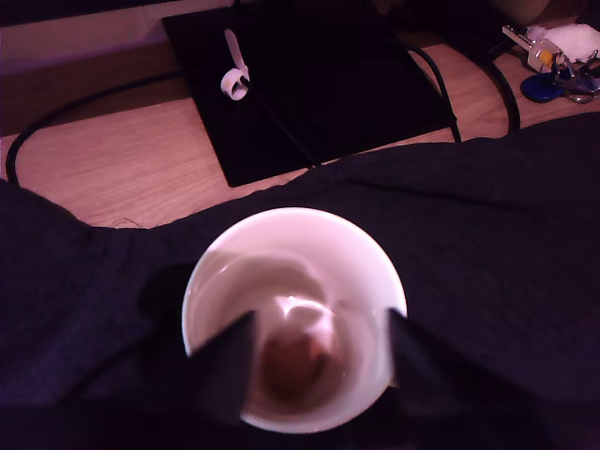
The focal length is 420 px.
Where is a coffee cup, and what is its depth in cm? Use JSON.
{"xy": [282, 254], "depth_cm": 18.8}
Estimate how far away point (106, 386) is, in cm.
19.2
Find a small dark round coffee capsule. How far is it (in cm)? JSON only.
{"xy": [292, 360], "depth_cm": 19.8}
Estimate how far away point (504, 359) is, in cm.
22.6
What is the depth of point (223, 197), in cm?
27.1
